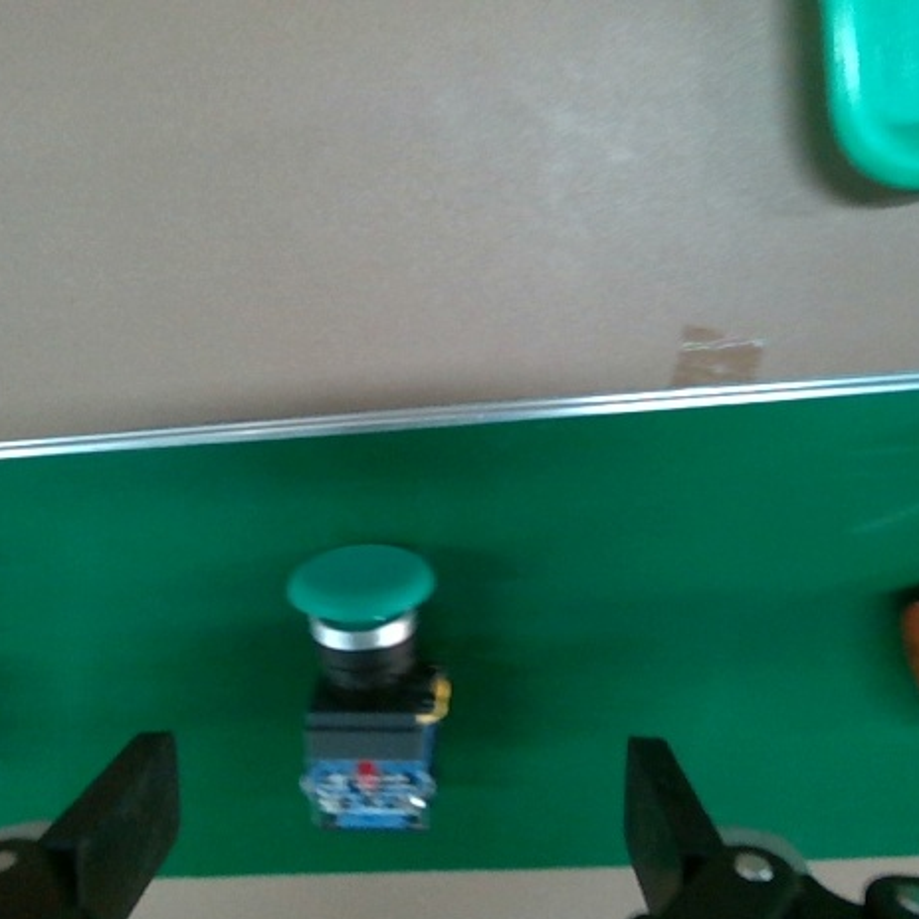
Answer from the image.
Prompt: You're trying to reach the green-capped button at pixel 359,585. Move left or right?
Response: Left, judging by the image.

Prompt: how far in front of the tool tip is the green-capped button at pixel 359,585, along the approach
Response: Roughly 5.0 cm.

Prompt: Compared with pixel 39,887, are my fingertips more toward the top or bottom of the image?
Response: The fingertips are closer to the top edge than pixel 39,887.

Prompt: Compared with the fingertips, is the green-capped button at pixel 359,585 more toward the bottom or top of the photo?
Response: The green-capped button at pixel 359,585 is nearer the top of the photo than the fingertips.

